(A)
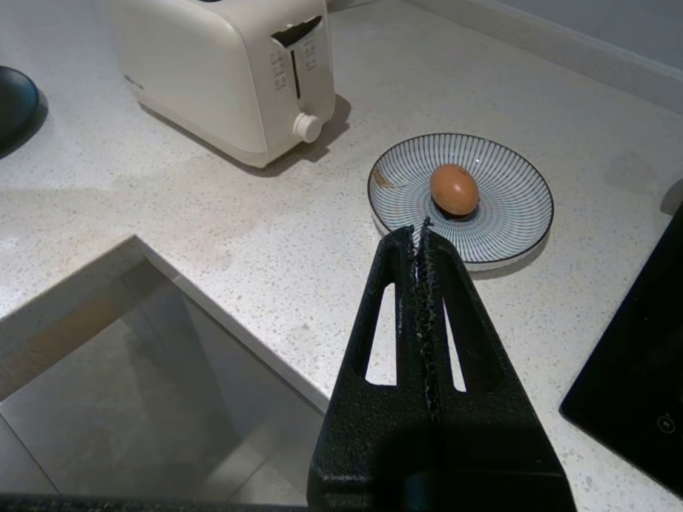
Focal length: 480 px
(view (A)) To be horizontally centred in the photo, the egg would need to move left.
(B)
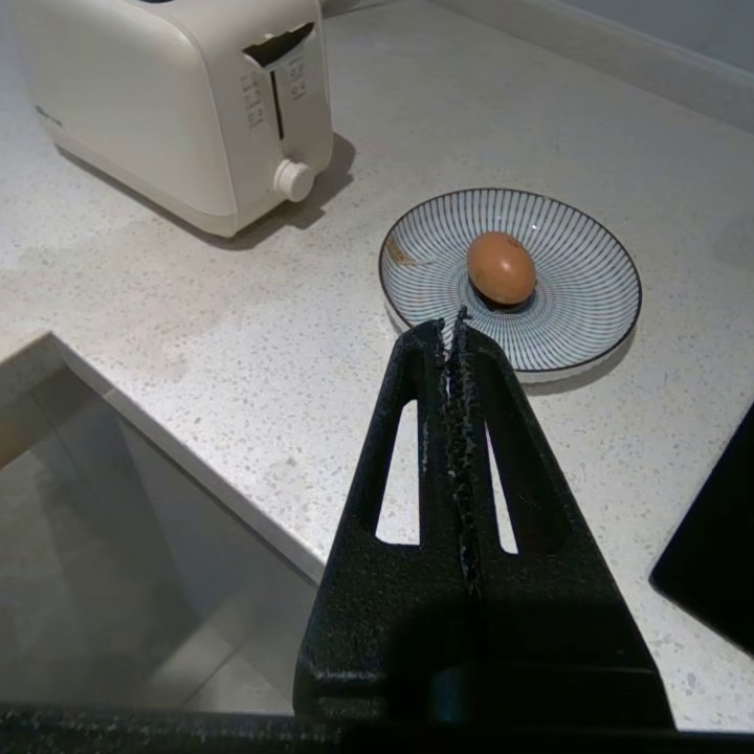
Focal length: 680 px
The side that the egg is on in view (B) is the right.
